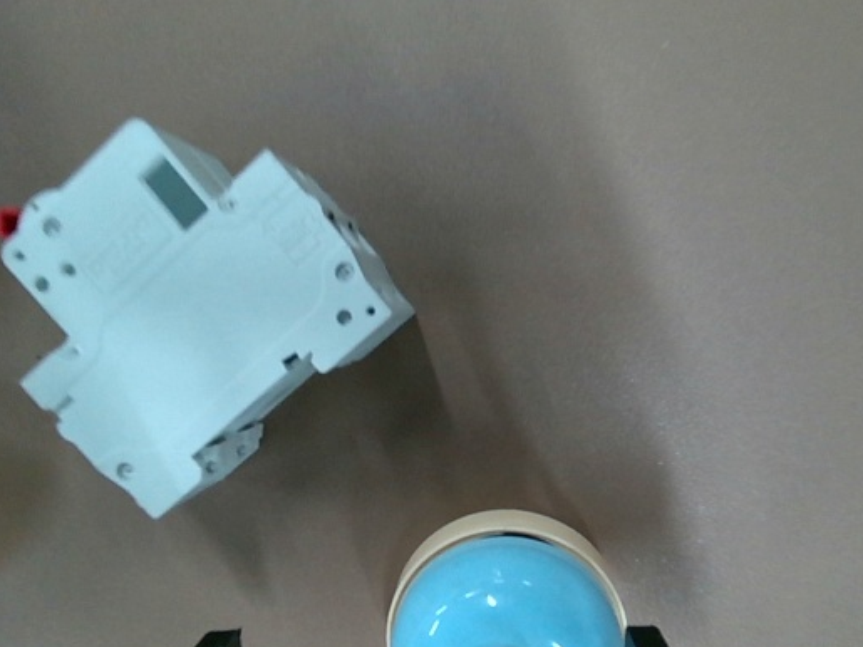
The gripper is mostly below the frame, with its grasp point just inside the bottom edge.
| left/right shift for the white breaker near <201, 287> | left by 48 mm |
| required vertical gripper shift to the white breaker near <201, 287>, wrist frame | up by 87 mm |
